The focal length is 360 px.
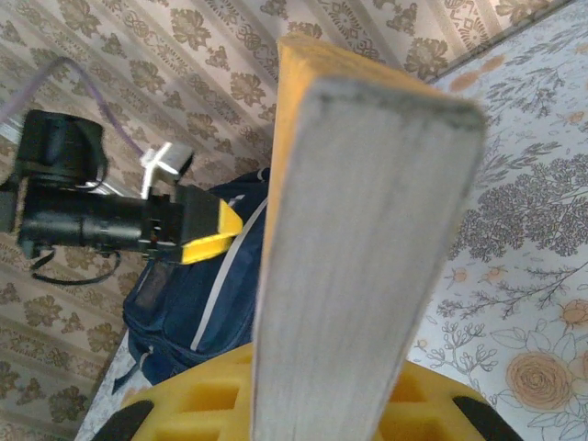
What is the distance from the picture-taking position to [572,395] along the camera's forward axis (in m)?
0.229

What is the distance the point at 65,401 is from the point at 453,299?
2.576ft

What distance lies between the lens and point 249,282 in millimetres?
399

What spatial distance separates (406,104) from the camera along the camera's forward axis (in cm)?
3.6

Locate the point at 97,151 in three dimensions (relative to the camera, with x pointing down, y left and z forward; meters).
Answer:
(-0.069, 0.198, 0.354)

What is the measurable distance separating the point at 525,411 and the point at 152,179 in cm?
38.8

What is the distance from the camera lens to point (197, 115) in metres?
0.726

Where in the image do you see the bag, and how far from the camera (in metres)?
(197, 308), 0.430 metres

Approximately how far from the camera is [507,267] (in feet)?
1.007

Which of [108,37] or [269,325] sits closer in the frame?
[269,325]

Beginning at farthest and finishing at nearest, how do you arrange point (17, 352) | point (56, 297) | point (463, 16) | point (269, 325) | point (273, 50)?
1. point (56, 297)
2. point (17, 352)
3. point (273, 50)
4. point (463, 16)
5. point (269, 325)

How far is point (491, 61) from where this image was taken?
48.8 cm

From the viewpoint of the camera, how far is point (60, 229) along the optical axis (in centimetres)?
32.7

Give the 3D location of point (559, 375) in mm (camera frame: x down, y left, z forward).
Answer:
(105, -178, 240)

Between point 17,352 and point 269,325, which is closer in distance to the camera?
point 269,325

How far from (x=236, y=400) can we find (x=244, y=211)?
0.427 metres

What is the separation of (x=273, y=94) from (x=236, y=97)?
0.074m

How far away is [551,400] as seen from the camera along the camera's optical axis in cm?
23.5
